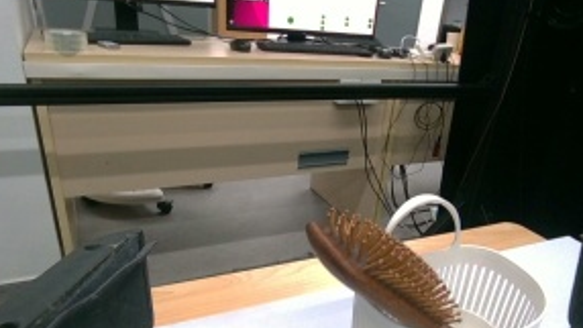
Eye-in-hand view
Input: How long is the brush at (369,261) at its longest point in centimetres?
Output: 11.5
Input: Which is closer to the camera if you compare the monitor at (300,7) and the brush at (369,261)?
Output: brush
